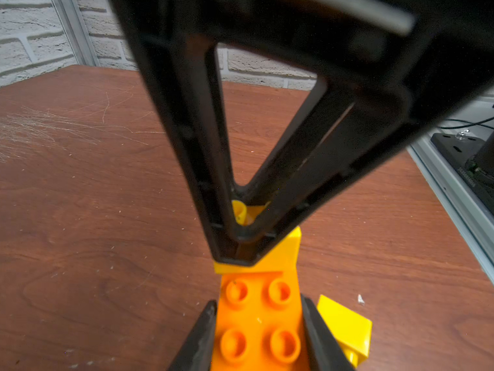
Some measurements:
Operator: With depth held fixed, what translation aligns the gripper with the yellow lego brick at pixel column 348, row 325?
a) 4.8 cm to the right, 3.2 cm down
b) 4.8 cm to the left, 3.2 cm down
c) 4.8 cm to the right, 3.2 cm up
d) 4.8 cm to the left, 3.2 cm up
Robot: a
